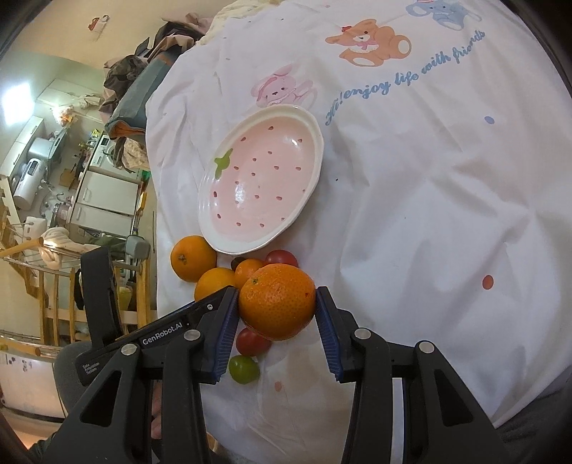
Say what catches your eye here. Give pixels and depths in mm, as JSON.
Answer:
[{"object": "mandarin", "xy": [277, 299], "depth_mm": 101}, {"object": "pink strawberry-pattern plate", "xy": [314, 171], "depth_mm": 196}, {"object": "cloth", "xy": [429, 214], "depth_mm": 140}]

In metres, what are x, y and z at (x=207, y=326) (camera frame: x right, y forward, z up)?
(-0.031, 0.088, -0.039)

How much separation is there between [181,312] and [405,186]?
0.662ft

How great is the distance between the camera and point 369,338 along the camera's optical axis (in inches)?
2.90

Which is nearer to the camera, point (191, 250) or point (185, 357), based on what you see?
point (185, 357)

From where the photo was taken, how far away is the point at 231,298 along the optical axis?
0.107m

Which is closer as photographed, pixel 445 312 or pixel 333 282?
pixel 445 312

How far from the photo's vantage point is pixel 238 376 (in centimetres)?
18.4

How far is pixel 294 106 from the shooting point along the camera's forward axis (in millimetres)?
231

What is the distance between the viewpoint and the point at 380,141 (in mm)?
165

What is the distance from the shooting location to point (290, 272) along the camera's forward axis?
111 mm

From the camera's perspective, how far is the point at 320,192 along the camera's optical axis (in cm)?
21.1

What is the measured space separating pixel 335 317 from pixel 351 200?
0.406ft

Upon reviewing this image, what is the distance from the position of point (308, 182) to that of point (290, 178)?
1.30 inches

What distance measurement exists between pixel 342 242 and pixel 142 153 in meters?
0.873

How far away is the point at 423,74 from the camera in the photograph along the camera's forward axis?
14.7 cm

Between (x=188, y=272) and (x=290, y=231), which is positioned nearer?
(x=290, y=231)

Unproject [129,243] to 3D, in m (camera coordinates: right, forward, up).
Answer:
(-1.362, 1.705, -0.049)
